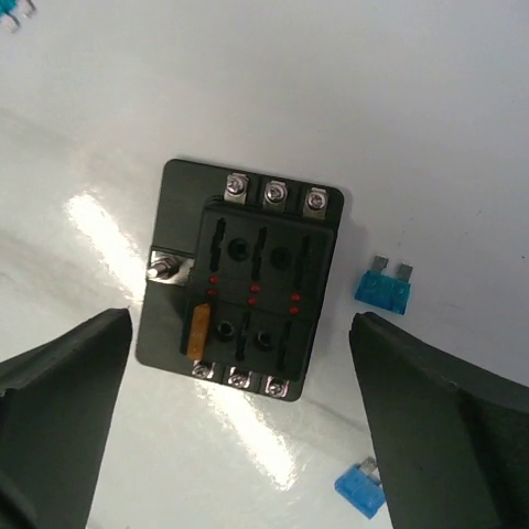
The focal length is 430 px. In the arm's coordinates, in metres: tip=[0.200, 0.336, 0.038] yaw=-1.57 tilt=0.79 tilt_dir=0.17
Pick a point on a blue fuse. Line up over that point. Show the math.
Blue fuse: pixel (381, 291)
Spot straight below the gripper: (236, 315)
Offset right in the image ≈ 0.052 m
Offset up in the image ≈ 0.007 m
Image right, in the arm's axes = (cos(yaw), sin(yaw)) = (cos(-1.57), sin(-1.57)) = (0.001, -1.000)
Image up, in the arm's axes = (-sin(yaw), cos(yaw)) = (1.000, 0.001)
Move = offset right · image right + offset up · image up = 0.052 · (0.001, -1.000) + 0.007 · (1.000, 0.001) = (0.007, -0.052) m
Target = tip + move = (0.200, 0.336) + (0.007, -0.052) = (0.207, 0.284) m
Distance to move = √(0.007² + (-0.052)²) = 0.052 m
Lined up to begin with (within 0.02 m)? 0.052 ≥ 0.02, so no
